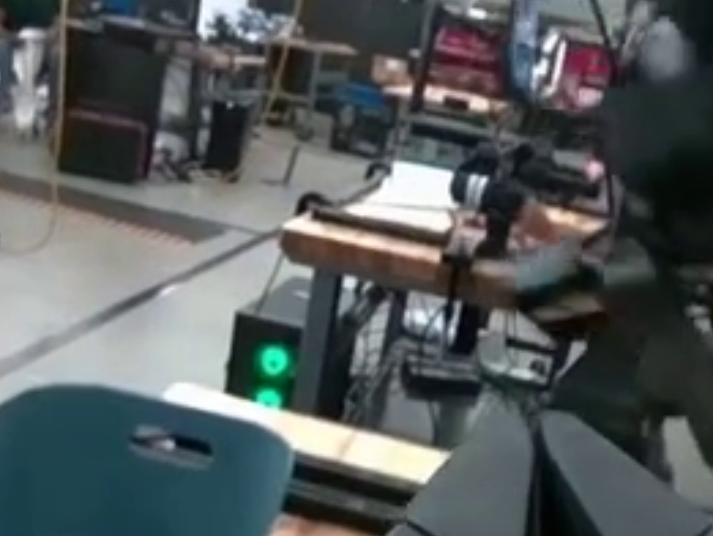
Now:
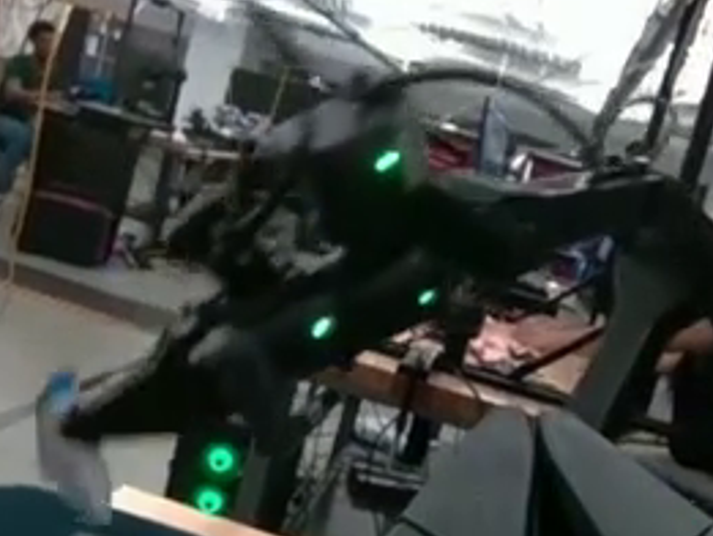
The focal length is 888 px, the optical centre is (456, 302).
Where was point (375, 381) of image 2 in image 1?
[420, 272]
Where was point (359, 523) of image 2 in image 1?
[414, 413]
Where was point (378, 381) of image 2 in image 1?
[422, 271]
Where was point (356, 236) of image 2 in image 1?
moved
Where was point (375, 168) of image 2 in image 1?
moved
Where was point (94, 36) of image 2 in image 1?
out of view
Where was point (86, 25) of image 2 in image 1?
out of view
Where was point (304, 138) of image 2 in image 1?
moved
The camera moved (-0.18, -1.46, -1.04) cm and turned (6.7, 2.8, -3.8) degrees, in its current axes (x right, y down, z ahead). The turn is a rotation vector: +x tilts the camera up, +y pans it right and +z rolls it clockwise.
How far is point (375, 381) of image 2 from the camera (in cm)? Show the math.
In image 1: (420, 272)
Lens distortion: small
With the camera's turn undone = (420, 272) rotated by (-6.7, -2.8, 3.8) degrees = (375, 372)
Parallax in y = 372 - 381 = -9 px, too small to triangulate
Depth ≈ 172.4 cm
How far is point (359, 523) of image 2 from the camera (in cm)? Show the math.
In image 1: (414, 413)
Lens distortion: small
With the camera's turn undone = (414, 413) rotated by (-6.7, -2.8, 3.8) degrees = (358, 516)
Parallax in y = 516 - 523 = -7 px, too small to triangulate
Depth ≈ 275.4 cm
